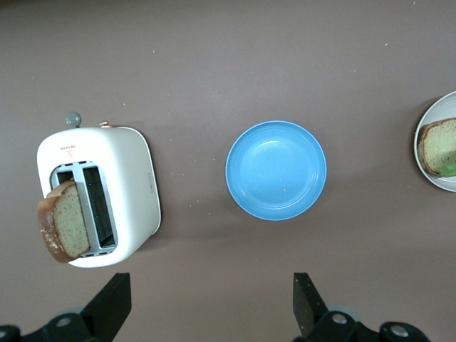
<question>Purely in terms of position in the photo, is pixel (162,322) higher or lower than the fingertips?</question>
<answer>lower</answer>
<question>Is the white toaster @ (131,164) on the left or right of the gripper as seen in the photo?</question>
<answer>left</answer>
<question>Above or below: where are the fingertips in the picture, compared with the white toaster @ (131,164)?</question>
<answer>below</answer>
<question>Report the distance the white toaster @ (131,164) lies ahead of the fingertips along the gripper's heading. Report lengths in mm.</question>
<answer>306 mm</answer>
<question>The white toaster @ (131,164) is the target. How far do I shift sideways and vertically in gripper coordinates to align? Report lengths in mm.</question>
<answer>left 157 mm and up 52 mm</answer>
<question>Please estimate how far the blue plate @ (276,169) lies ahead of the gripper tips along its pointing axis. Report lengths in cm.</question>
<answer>40.2 cm</answer>
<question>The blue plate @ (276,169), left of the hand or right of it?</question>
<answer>right</answer>
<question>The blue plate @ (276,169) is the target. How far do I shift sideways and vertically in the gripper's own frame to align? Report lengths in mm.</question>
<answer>right 102 mm and up 35 mm</answer>
